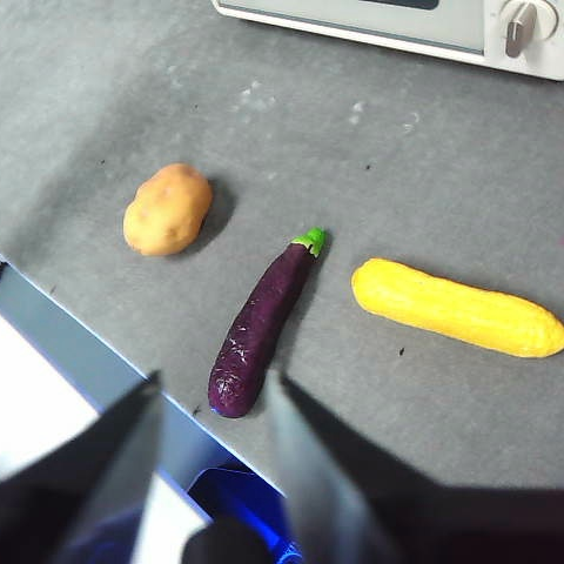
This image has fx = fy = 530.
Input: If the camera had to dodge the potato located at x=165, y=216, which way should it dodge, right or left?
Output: Right
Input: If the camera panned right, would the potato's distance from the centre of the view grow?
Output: Yes
